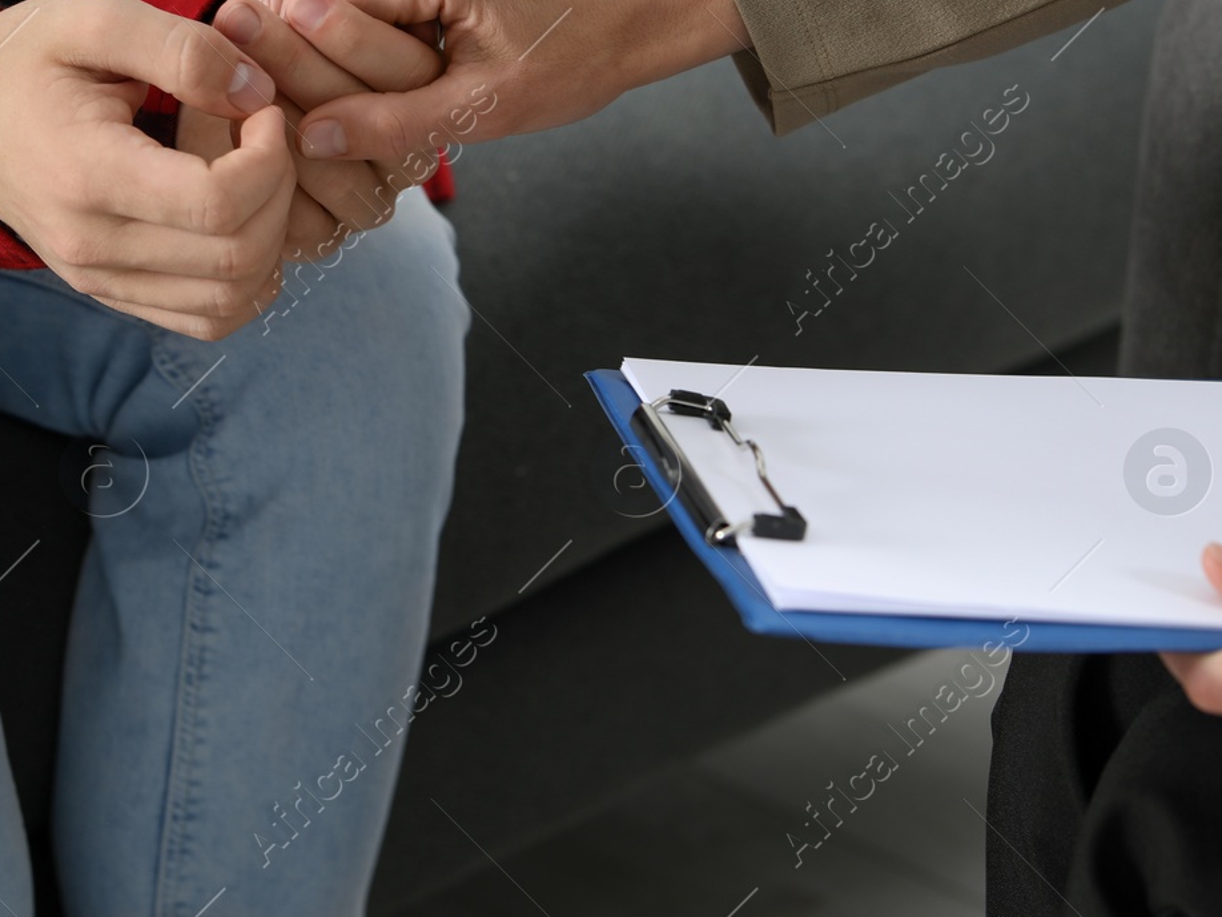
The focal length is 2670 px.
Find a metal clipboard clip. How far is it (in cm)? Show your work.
Position in the image: (692, 483)
Opposite edges: (650, 401), (780, 541)
Size in the image = sqrt((780 - 650)^2 + (541 - 401)^2) = 191 px
Actual size ≈ 6.5 cm
Distance = focal length * actual size / size in the image = 2670 * 6.5 / 191 = 90.9 cm
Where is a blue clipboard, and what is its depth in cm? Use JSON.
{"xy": [880, 626], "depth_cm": 83.4}
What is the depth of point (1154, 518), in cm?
90.1
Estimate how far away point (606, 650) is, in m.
1.47
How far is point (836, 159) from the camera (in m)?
1.50
